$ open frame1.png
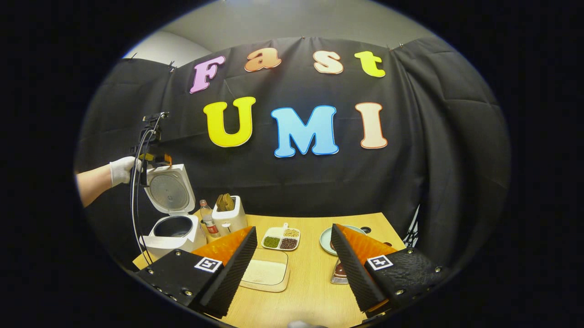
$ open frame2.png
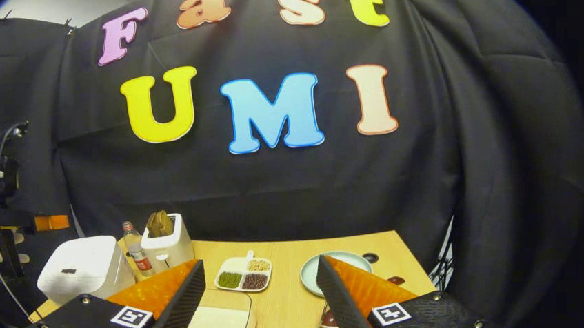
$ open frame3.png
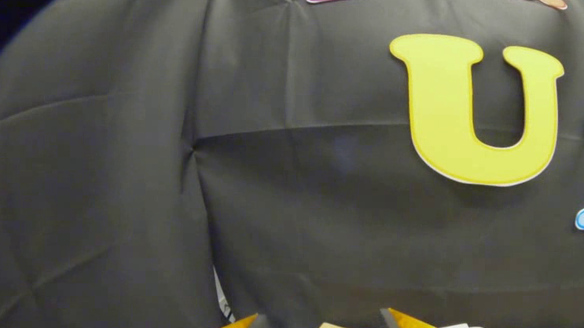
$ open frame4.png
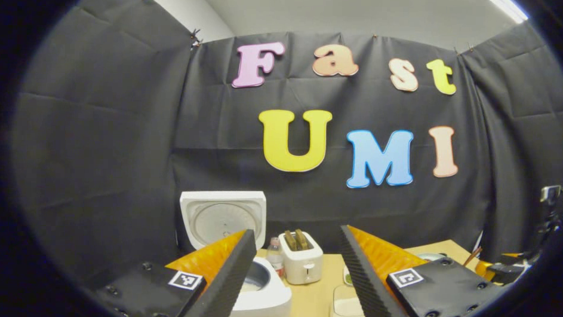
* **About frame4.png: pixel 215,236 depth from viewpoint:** 0.580 meters
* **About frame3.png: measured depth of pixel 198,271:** 0.646 meters
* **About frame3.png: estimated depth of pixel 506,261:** 0.353 meters
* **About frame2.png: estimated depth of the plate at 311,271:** 0.540 meters
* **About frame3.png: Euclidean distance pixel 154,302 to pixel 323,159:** 0.634 meters
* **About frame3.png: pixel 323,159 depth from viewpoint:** 0.530 meters
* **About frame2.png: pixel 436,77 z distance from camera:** 0.725 meters
